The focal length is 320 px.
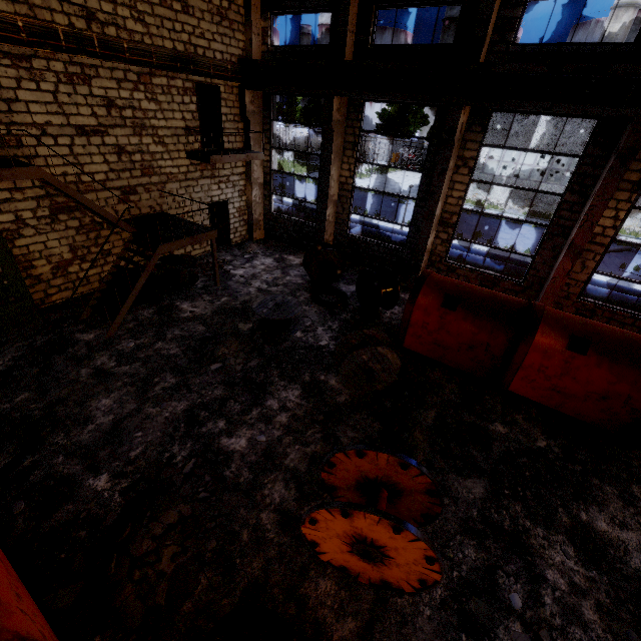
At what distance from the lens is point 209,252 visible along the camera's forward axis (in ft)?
49.6

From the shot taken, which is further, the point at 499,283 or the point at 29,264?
the point at 499,283

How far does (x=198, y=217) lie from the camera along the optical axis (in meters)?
14.0

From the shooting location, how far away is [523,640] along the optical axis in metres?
4.48

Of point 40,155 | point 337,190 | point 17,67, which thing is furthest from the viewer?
point 337,190

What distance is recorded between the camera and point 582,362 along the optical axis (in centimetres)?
750

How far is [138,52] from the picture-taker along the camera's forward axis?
9953 millimetres

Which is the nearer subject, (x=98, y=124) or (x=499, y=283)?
(x=98, y=124)

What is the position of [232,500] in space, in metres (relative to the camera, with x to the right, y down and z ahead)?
(-1.58, 3.25, 5.79)

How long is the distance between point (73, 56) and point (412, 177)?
4096 centimetres

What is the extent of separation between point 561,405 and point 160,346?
1078cm

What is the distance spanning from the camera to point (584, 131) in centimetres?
2577

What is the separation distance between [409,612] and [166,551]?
374cm

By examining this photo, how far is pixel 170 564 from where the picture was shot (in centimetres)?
489

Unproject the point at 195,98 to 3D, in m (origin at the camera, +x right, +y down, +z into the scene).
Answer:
(-4.69, -8.34, 12.05)

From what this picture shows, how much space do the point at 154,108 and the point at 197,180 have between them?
2.82 meters

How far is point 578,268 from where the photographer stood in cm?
1048

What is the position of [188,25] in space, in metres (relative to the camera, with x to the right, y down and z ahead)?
(-4.50, -10.07, 10.95)

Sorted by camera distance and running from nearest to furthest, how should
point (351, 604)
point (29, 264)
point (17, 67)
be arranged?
point (351, 604) → point (17, 67) → point (29, 264)

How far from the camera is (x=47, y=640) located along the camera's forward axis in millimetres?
3559

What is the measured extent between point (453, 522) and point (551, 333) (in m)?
5.09

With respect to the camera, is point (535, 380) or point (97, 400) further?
point (535, 380)

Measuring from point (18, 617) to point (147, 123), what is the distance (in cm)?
1275
